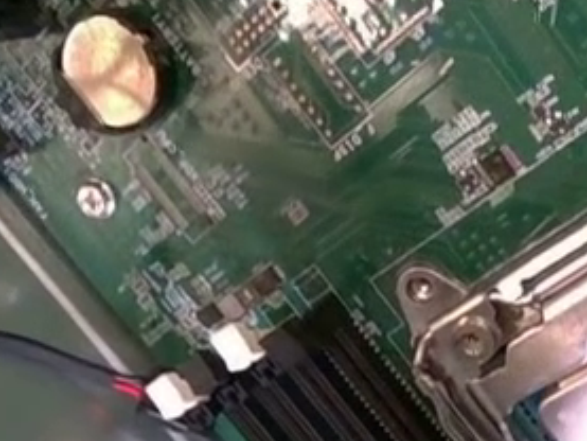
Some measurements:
what is distance of the metal-framed socket at (479, 344) to the camera
15.0cm.
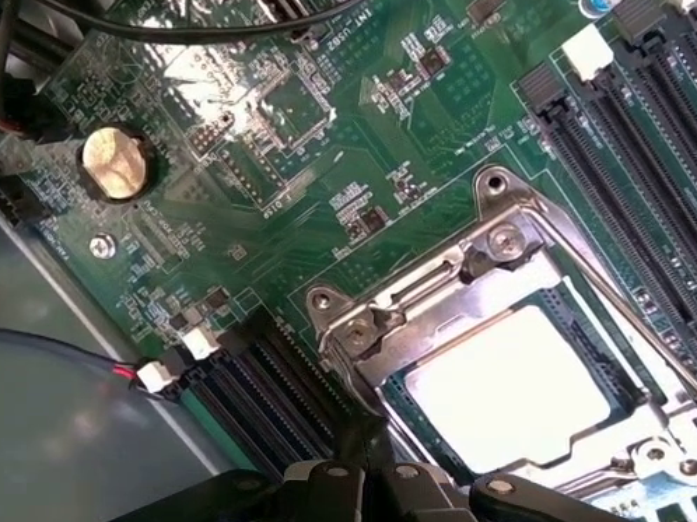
what is distance of the spot at (692, 94) to the camera
12.5cm.
